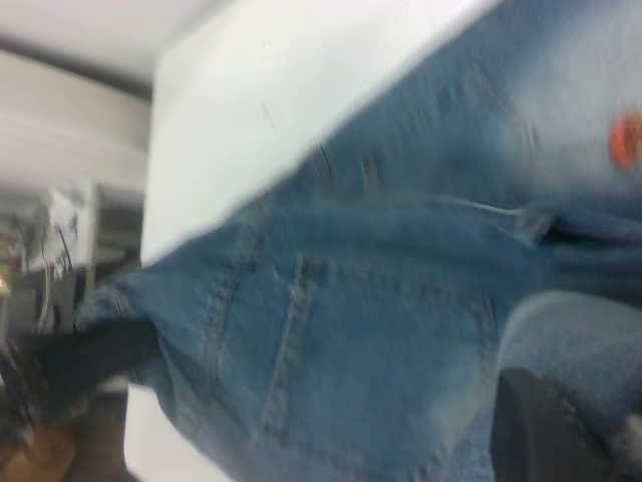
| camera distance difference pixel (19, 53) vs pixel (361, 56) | 454mm |
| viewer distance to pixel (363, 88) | 503mm |
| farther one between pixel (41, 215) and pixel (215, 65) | pixel (41, 215) |
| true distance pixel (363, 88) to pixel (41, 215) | 1607mm |
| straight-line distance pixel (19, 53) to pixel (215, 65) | 411mm |
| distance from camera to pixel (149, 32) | 886mm |
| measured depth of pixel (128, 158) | 1018mm |
